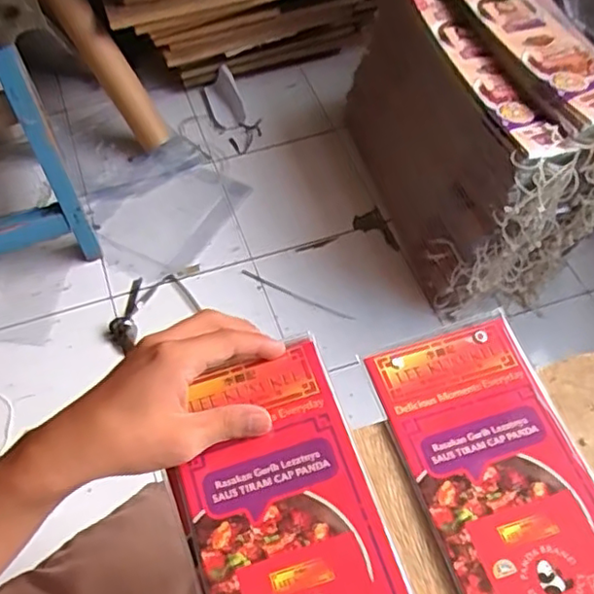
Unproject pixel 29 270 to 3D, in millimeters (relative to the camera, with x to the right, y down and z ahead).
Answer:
(-632, -60, 1473)

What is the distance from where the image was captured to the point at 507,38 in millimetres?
1263

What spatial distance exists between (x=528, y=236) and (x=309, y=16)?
994 millimetres

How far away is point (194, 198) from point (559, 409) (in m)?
1.307

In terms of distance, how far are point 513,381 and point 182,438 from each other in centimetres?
23.8

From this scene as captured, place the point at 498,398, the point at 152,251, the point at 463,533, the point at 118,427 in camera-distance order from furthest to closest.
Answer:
the point at 152,251
the point at 498,398
the point at 463,533
the point at 118,427

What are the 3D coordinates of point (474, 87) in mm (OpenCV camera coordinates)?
(317, -371, 1212)

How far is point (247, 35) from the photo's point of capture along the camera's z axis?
5.838ft

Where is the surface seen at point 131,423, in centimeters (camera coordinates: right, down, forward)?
(-9.4, 7.2, 35.1)

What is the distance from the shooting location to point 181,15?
1636mm

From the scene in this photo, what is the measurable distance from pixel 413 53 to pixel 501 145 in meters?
0.650

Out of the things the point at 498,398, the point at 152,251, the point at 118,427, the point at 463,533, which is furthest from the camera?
the point at 152,251

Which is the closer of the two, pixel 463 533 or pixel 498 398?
pixel 463 533

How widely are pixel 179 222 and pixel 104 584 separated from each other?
1.216 meters

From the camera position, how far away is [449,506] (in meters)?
0.404

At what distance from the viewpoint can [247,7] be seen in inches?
66.25

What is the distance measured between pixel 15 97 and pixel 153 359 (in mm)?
983

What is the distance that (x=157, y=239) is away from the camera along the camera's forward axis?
157.6cm

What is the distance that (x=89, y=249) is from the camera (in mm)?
1481

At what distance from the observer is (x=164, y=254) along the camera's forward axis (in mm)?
1556

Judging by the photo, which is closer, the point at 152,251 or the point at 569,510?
the point at 569,510

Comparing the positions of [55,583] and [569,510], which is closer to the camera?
[569,510]

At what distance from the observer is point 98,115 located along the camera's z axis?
72.71 inches
